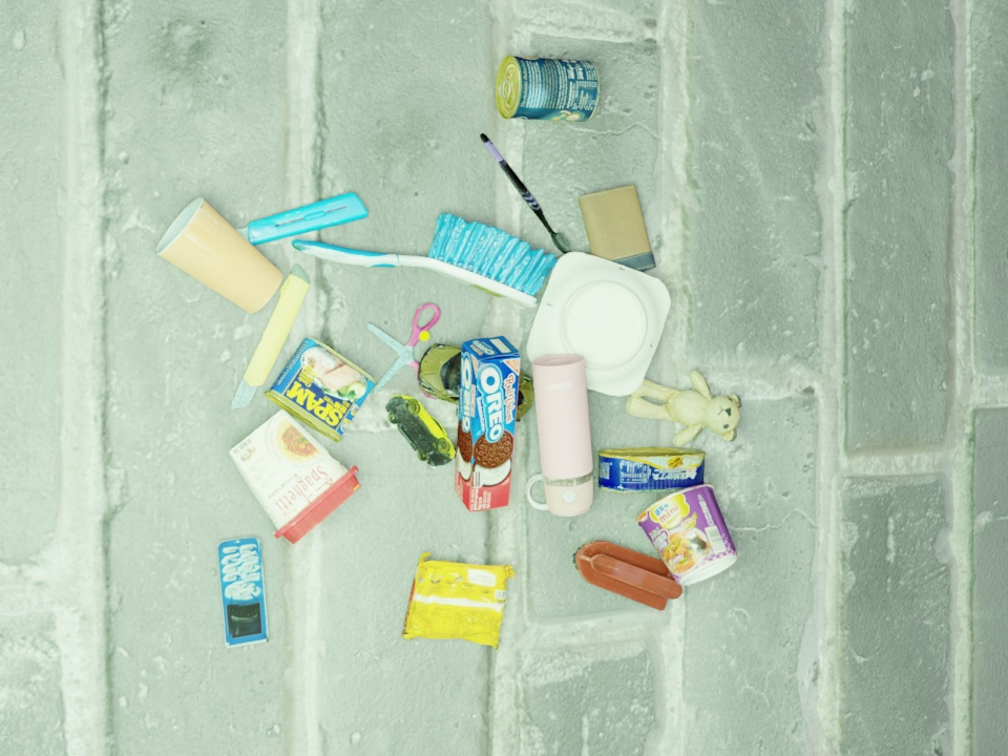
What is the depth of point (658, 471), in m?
1.228
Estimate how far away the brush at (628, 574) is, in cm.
124.3
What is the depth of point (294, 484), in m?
1.025
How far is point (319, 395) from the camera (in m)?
1.087
